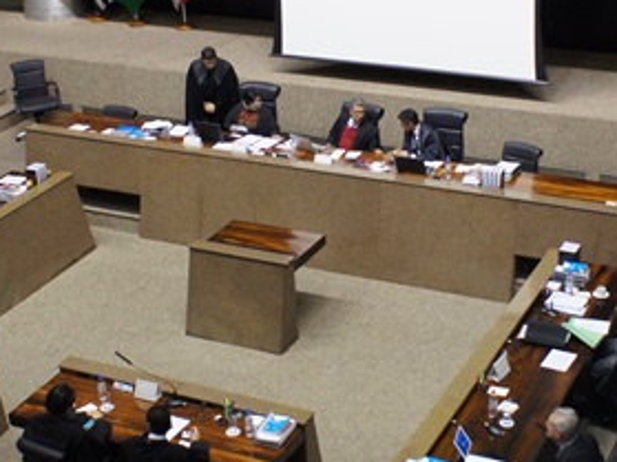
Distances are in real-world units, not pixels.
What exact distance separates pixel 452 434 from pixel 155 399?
6.54ft

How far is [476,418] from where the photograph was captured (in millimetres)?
9204

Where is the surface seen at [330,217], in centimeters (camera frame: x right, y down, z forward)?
(20, -12, 1281)

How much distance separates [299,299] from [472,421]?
3.51 m

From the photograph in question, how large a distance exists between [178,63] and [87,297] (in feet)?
14.0

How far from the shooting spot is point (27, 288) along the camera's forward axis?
1258 cm

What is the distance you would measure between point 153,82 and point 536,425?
26.4 feet

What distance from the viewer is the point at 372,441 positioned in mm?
10384

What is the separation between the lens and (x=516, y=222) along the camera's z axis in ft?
39.9

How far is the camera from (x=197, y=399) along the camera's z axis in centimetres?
948

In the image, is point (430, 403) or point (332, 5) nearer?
point (430, 403)

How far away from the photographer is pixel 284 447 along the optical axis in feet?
29.4

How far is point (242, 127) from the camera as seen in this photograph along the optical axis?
1377 cm

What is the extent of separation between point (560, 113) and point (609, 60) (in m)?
1.73

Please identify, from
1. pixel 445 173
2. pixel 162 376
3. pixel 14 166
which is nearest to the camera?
pixel 162 376

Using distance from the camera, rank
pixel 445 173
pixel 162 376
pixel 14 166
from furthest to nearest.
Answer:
pixel 14 166, pixel 445 173, pixel 162 376

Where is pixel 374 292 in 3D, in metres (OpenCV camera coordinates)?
(0.58, 0.54, 12.55)

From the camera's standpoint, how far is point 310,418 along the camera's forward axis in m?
9.25

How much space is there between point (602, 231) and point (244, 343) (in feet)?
10.3

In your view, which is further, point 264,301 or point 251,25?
point 251,25

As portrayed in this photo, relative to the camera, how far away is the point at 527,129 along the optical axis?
1445 cm

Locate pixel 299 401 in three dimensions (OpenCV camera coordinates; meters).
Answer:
(-0.07, 1.30, 10.87)

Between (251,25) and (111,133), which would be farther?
(251,25)
